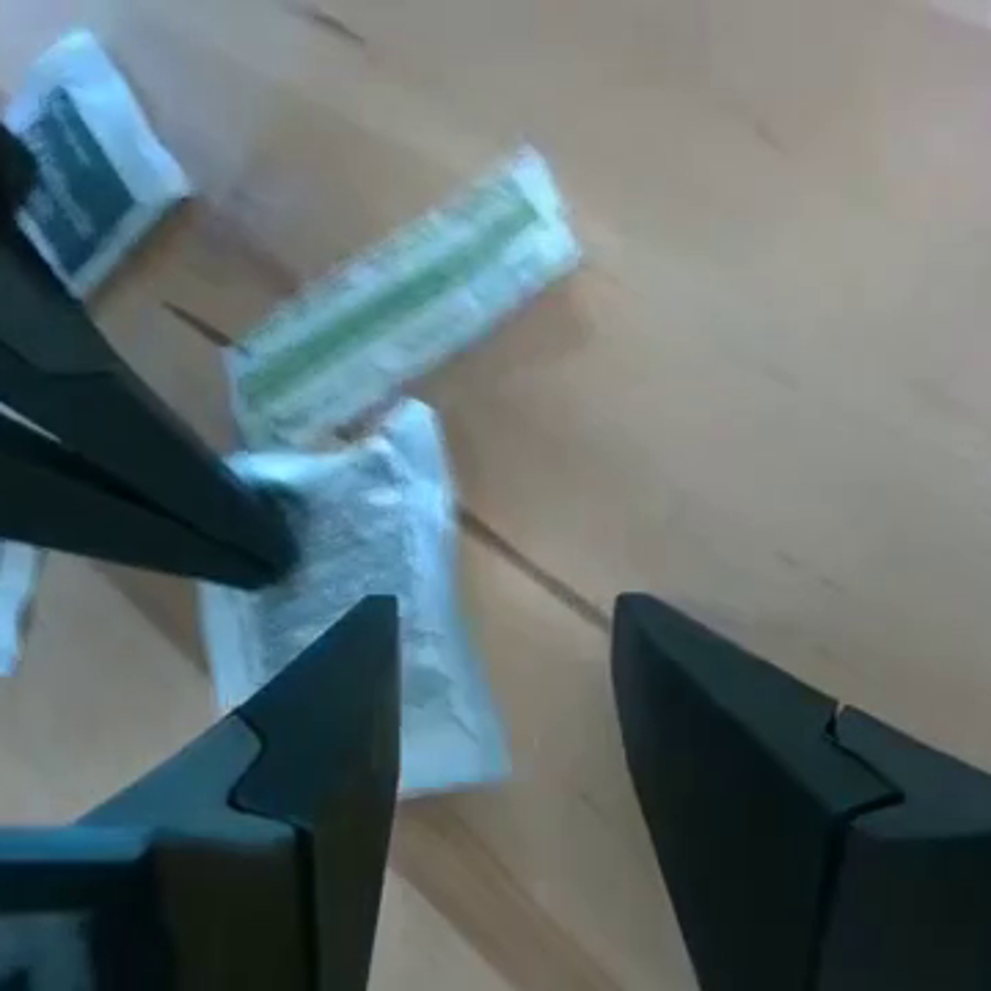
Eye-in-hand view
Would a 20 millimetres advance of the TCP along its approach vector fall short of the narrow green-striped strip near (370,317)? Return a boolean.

true

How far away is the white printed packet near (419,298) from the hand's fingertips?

roughly 2.2 inches

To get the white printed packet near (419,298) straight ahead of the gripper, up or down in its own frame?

up

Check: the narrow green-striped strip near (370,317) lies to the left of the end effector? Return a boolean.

true

